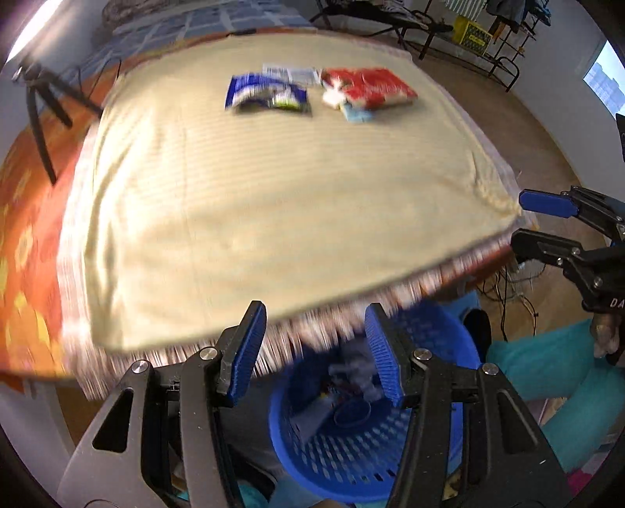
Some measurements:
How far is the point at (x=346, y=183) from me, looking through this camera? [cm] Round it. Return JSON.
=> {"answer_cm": 21}
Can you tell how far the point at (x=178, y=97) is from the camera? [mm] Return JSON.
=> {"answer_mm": 229}
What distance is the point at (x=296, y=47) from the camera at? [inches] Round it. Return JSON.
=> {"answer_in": 13}
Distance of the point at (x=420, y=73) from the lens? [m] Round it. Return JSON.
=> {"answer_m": 0.39}
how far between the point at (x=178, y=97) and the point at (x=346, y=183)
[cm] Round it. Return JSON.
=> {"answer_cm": 24}
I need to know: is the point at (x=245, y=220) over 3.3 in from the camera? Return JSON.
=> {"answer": true}
